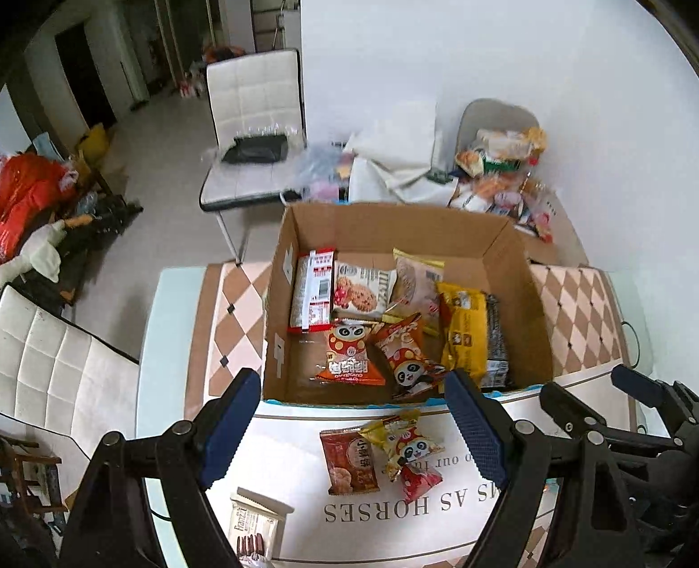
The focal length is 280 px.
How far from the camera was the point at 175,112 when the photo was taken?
2157 millimetres

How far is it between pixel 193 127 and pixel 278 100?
65.60 inches

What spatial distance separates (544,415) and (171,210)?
193.3 cm

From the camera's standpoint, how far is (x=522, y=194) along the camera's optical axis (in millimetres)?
869

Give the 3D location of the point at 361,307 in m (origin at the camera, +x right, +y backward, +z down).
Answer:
(0.016, -0.372, 0.031)

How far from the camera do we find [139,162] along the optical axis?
1.73m

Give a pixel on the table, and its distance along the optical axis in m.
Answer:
(179, 331), 0.374 m

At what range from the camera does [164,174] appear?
1618 millimetres

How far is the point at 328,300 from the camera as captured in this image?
368mm

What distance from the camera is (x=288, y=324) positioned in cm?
36.1

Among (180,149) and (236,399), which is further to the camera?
(180,149)

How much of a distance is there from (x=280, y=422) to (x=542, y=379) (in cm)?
34.2

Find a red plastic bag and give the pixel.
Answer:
[22,192]

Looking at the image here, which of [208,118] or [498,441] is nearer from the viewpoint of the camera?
[498,441]

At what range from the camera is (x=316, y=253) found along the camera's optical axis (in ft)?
1.38

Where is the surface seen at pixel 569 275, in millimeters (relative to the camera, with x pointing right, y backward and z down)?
(472, -453, -23)

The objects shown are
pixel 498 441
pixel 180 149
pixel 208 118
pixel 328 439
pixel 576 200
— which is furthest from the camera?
pixel 208 118

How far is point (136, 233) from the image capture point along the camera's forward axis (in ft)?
4.41

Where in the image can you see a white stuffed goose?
[42,254]

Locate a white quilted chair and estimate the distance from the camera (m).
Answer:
[253, 124], 1.006 m

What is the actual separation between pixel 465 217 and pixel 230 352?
0.39 metres

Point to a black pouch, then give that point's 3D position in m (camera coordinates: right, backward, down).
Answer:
(256, 148), at (-0.377, -0.983, -0.554)
